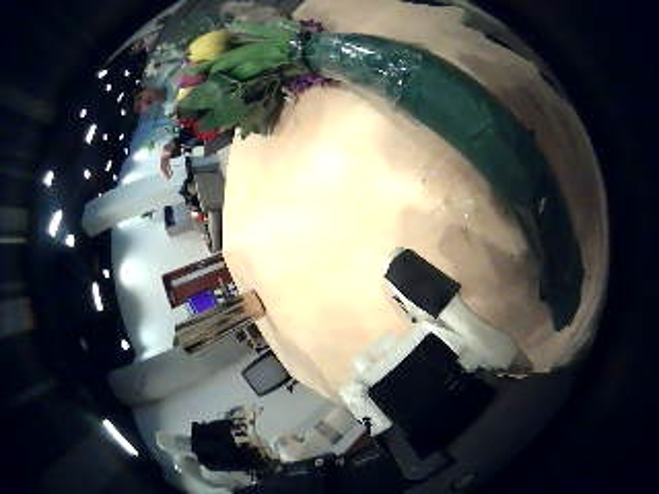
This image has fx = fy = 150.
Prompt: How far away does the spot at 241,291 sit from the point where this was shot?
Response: 0.65 m.

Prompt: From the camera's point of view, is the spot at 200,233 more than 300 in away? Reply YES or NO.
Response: NO.

